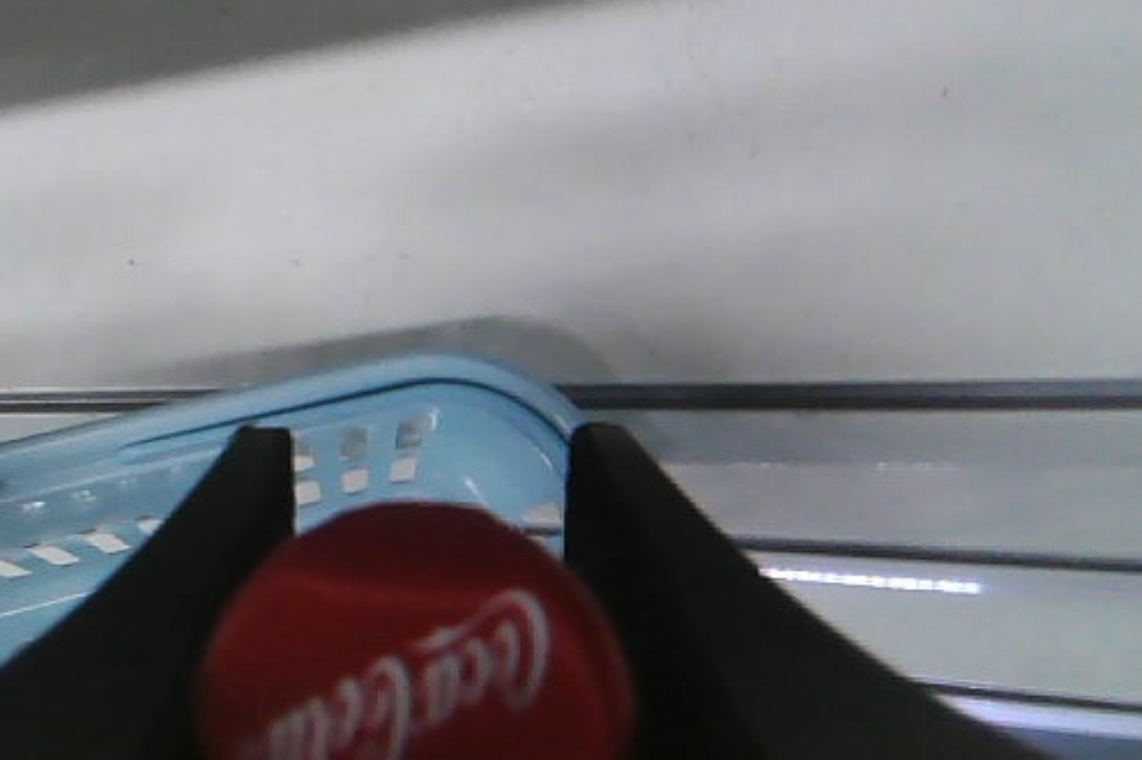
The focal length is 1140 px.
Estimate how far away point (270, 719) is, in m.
0.075
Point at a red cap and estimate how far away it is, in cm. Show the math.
Location: (410, 664)
Endpoints: (206, 659), (622, 659)
Apparent size = 622 - 206 = 416 px
True size ~ 2.9 cm
Depth = focal length * true size / apparent size = 1140 * 2.9 / 416 = 7.9 cm
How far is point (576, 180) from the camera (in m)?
0.352
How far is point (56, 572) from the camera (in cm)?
36.8
